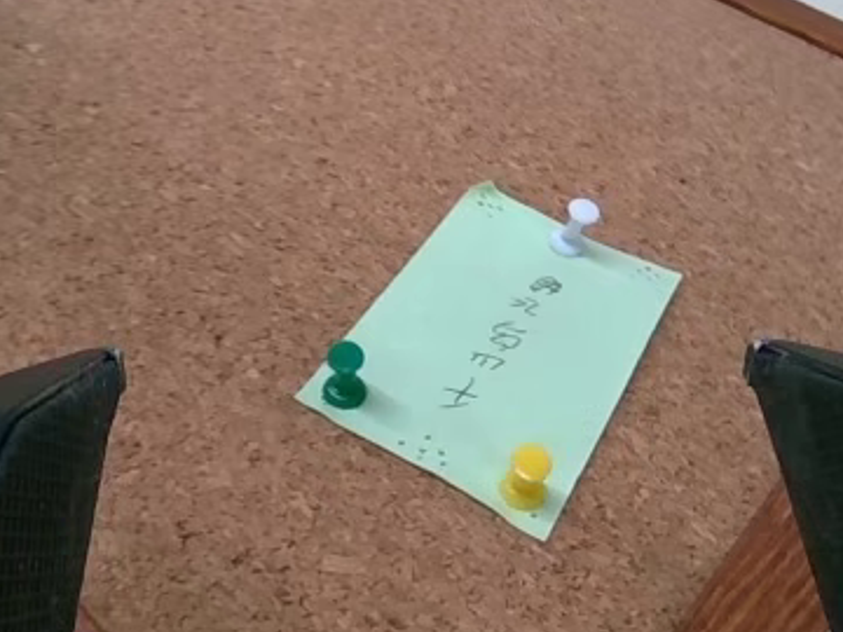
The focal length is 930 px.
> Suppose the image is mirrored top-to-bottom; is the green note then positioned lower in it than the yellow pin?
yes
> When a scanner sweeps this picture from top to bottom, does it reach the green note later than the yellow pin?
no
